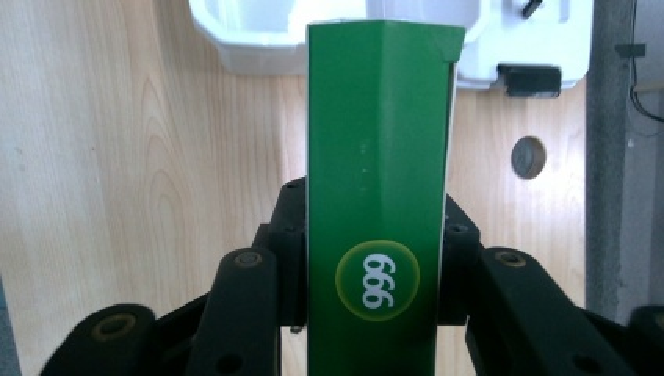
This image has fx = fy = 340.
depth from camera for the point at [41, 191]
Answer:
26.9cm.
How far is the point at [360, 336] from me, looking through this camera?
Answer:
7.6cm.
Quick one: the point at [365, 268] or the point at [191, 198], which is farther out from the camera?
Answer:
The point at [191, 198].
